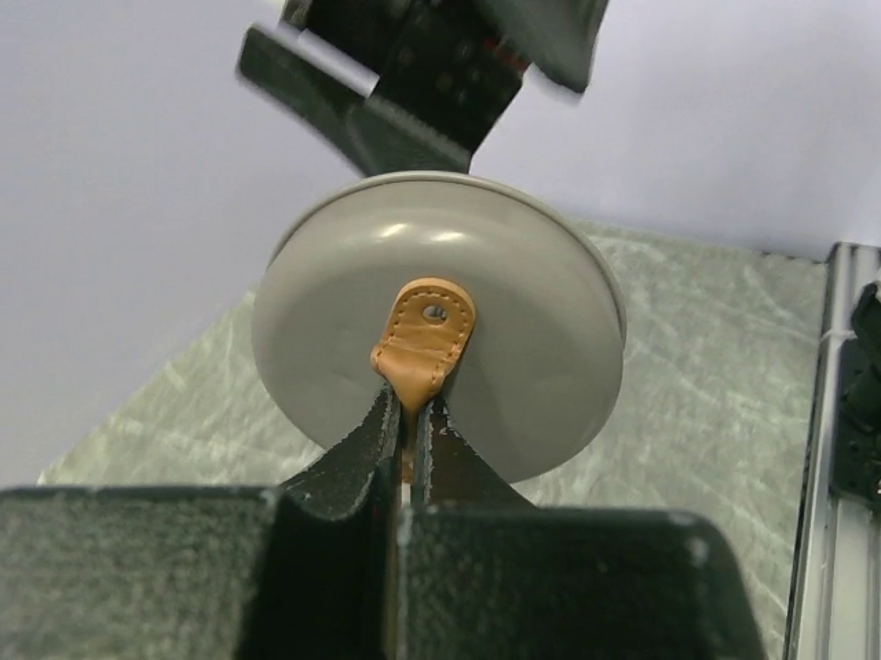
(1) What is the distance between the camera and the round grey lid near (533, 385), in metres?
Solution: Approx. 0.139 metres
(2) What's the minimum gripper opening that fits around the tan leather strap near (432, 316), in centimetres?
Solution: Approx. 1.8 centimetres
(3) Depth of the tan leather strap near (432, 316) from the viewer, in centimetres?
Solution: Approx. 12.6 centimetres
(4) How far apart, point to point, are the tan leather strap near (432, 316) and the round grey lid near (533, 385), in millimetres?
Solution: Approx. 34 millimetres
